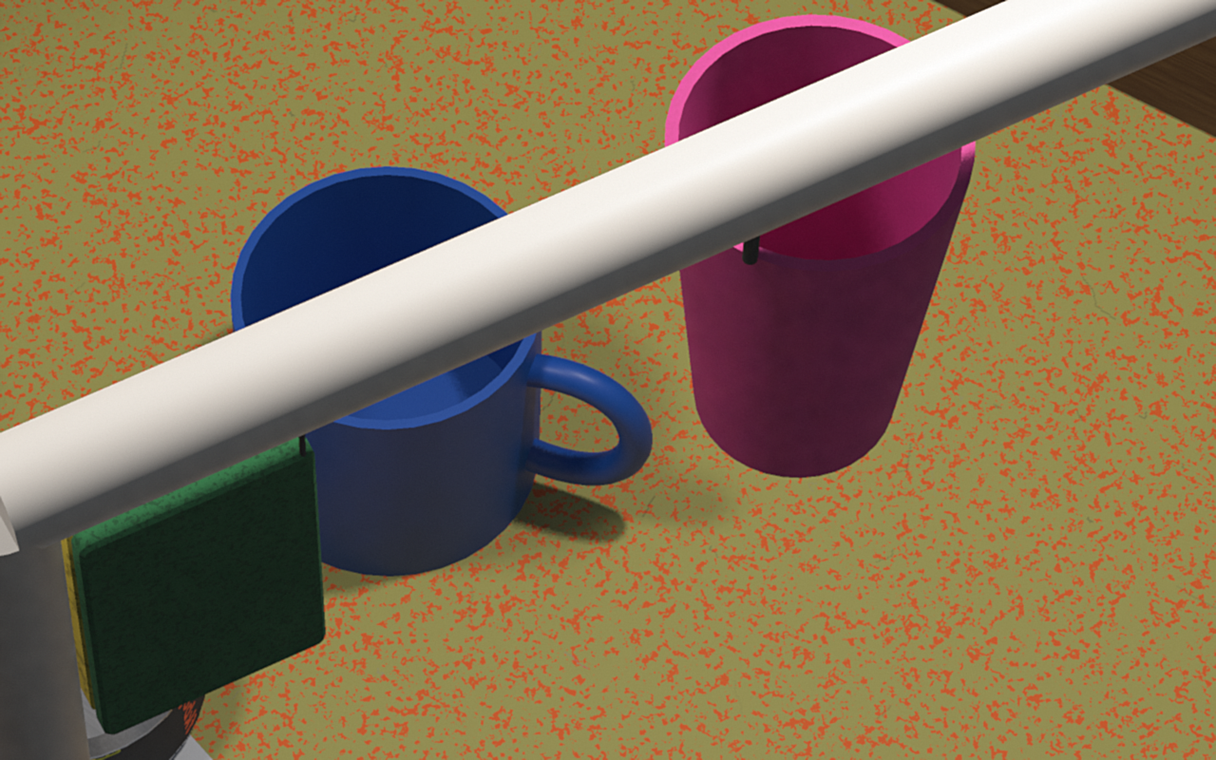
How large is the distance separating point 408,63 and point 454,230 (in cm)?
12.2

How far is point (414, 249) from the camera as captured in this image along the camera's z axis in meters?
1.546

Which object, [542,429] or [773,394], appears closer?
[773,394]

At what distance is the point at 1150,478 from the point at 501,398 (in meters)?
0.212

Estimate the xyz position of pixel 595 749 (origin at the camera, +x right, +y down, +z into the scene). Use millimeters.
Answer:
(-4, 107, 1510)

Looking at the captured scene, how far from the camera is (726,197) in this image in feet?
3.619

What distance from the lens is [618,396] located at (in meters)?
1.492

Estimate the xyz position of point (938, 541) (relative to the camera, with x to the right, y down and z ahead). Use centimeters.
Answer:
(9.8, 4.8, 155.0)

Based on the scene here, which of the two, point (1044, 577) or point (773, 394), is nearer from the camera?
point (773, 394)

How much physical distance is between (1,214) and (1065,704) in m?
0.362

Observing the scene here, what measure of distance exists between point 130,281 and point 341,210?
0.098 m

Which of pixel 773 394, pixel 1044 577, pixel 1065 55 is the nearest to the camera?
pixel 1065 55

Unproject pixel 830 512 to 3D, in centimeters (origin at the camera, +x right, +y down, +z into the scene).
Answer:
(6.7, 4.0, 155.4)

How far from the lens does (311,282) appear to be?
154.8 centimetres

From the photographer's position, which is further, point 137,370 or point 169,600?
point 137,370

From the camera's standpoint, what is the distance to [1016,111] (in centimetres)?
112.7

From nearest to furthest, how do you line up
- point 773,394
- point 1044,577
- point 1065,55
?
point 1065,55 < point 773,394 < point 1044,577

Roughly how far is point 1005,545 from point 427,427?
19.1 cm

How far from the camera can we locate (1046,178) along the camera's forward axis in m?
1.619

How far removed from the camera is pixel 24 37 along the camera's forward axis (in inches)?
64.51

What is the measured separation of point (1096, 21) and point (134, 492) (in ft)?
0.769

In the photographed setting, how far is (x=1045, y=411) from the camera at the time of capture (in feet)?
5.165

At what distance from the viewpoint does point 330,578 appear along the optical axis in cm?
153.8
